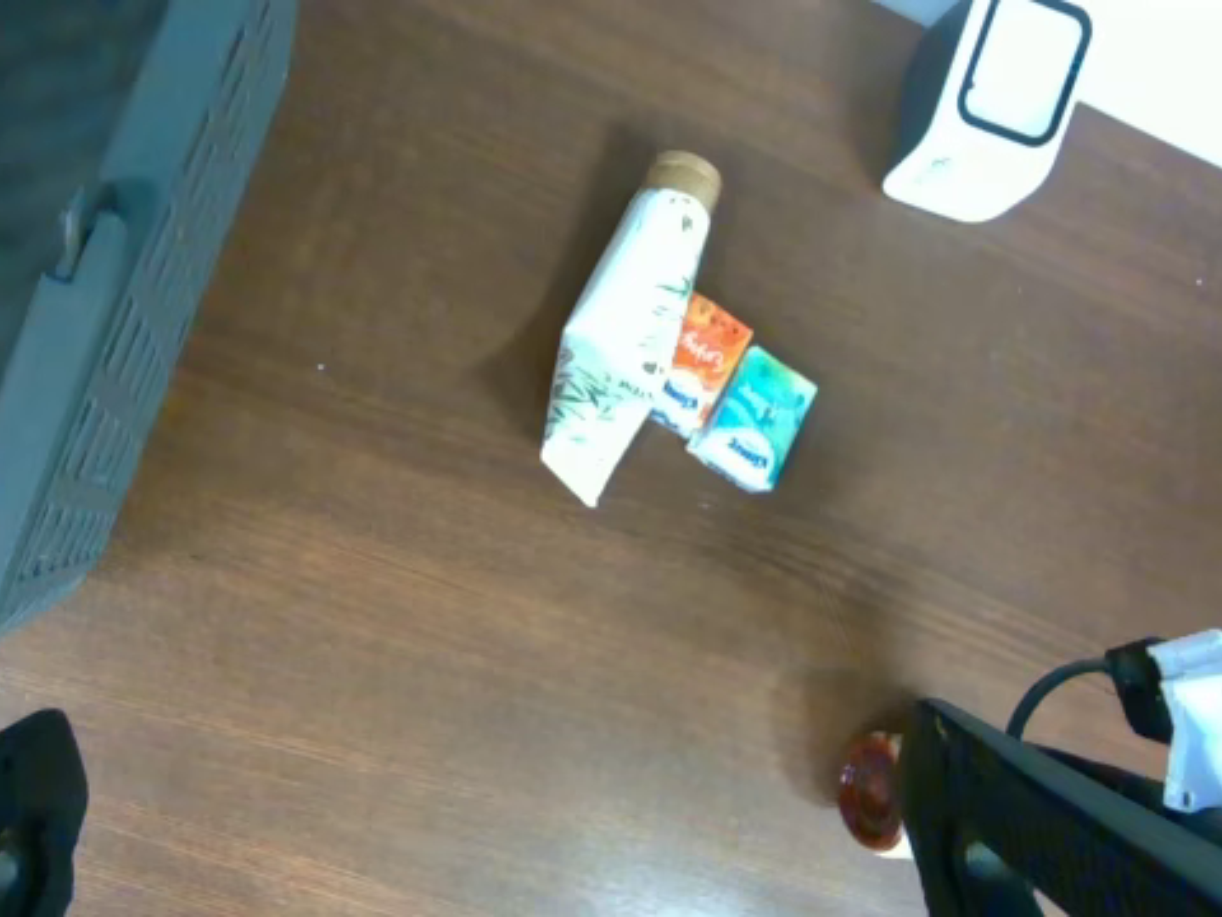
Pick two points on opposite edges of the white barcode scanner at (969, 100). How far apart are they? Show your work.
Real size ≈ 10.2 cm
Endpoints: (905, 86), (1067, 123)
Size in pixels = √((1067 - 905)² + (123 - 86)²) = 166 px
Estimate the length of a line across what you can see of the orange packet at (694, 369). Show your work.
Real size ≈ 7.9 cm
Endpoints: (667, 425), (724, 311)
Size in pixels = √((724 - 667)² + (425 - 311)²) = 127 px
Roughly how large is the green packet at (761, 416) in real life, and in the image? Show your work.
Real size ≈ 7.7 cm
Endpoints: (726, 474), (791, 368)
Size in pixels = √((791 - 726)² + (474 - 368)²) = 124 px
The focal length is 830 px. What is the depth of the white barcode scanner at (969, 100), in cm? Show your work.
Distance = focal length · real size / size in pixels = 830 · 10.2 / 166 = 51.0 cm
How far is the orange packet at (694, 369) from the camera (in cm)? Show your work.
Distance = focal length · real size / size in pixels = 830 · 7.9 / 127 = 51.6 cm
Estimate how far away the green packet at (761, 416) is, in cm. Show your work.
Distance = focal length · real size / size in pixels = 830 · 7.7 / 124 = 51.5 cm
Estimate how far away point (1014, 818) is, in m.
0.074
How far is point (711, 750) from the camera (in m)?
0.490
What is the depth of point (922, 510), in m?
0.542
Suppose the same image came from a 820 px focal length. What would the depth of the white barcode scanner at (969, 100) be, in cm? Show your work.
Distance = focal length · real size / size in pixels = 820 · 10.2 / 166 = 50.4 cm
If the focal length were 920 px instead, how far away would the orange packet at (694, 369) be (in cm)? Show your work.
Distance = focal length · real size / size in pixels = 920 · 7.9 / 127 = 57.2 cm
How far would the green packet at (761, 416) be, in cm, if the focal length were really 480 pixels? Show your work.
Distance = focal length · real size / size in pixels = 480 · 7.7 / 124 = 29.8 cm
